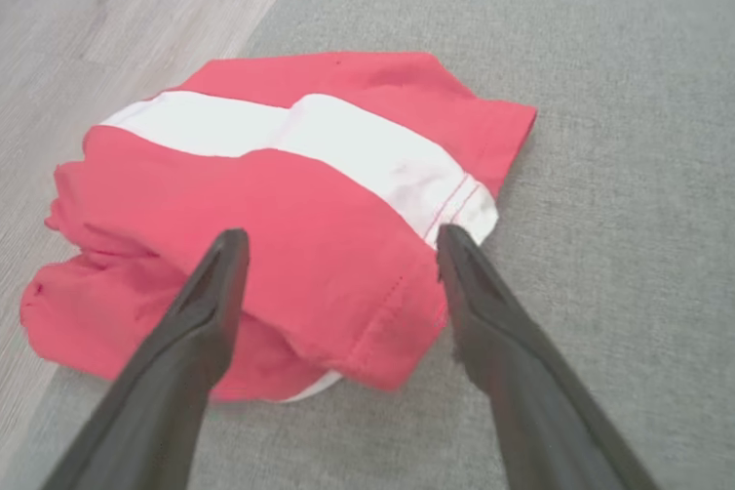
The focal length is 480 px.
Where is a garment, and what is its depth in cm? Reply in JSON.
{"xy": [301, 219], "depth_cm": 14.9}
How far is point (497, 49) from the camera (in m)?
0.245
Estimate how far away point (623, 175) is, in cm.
19.7
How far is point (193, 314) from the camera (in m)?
0.081
